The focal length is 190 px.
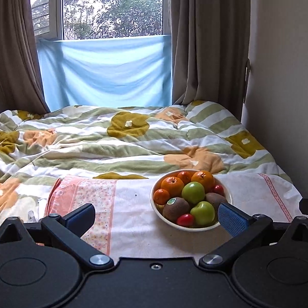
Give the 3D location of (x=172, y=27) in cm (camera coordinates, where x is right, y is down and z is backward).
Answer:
(12.8, -91.7, -116.6)

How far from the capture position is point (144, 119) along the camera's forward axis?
3.712ft

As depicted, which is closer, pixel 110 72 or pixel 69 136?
pixel 69 136

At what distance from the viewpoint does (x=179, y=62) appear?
1284mm

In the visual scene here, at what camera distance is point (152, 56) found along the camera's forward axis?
1.452 metres

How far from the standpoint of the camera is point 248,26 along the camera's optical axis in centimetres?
111.6

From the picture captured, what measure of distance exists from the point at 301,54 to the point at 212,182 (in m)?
0.976

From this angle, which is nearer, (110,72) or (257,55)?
(257,55)

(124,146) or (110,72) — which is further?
(110,72)

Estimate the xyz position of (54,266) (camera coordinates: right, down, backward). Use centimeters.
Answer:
(-3.5, 3.9, -5.1)

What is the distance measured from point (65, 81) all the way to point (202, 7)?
1267 millimetres

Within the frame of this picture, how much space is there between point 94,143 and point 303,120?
1.172 meters

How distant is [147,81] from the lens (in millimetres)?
1567

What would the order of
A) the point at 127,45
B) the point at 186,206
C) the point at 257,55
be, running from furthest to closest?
the point at 127,45
the point at 257,55
the point at 186,206

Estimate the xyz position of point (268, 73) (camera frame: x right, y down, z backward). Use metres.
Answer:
(0.800, -0.576, -1.082)

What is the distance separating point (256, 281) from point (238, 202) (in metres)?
0.467

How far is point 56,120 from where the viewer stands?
128.1 cm

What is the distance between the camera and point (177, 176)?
0.499 metres

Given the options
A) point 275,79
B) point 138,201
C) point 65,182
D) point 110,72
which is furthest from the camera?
point 110,72

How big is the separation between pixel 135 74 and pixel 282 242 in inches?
64.79

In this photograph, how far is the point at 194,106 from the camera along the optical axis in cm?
135.7

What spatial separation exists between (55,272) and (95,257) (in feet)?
0.056

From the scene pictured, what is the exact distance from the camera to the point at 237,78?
4.509ft
